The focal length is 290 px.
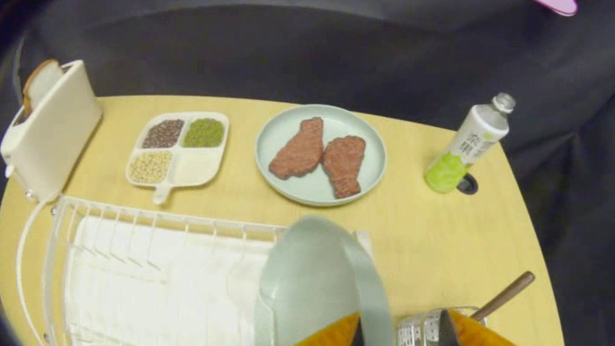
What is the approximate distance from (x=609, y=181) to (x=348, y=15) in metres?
0.81

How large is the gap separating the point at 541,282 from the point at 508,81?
0.52 m

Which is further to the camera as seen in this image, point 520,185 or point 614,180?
point 520,185

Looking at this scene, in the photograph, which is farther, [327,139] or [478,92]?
[478,92]

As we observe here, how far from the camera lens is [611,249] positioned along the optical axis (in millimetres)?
405

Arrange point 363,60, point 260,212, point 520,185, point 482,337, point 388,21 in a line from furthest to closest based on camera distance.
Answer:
1. point 520,185
2. point 363,60
3. point 388,21
4. point 260,212
5. point 482,337

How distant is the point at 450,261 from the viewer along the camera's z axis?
37.0cm

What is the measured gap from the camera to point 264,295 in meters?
0.29

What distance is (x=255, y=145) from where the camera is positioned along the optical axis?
1.462ft

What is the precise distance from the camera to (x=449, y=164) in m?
0.39

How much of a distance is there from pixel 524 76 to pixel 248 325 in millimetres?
764

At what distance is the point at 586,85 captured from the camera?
44.9 cm

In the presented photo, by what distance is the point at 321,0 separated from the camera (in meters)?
0.43

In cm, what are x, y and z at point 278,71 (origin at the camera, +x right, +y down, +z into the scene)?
(-7.5, -24.3, 57.4)

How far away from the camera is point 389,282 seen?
0.34 m

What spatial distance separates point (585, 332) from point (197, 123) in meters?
1.16

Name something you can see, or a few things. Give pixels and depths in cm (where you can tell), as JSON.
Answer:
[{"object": "spoon", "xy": [504, 296], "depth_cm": 20.1}, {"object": "plate", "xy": [327, 304]}, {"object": "light wooden table", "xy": [441, 240], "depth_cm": 39.3}, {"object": "dish rack", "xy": [129, 294]}, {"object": "green-bottomed bottle", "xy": [469, 145], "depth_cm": 34.7}, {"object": "white toaster", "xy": [53, 128]}]

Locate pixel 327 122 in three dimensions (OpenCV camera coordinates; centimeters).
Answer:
(3.2, -10.4, 52.2)
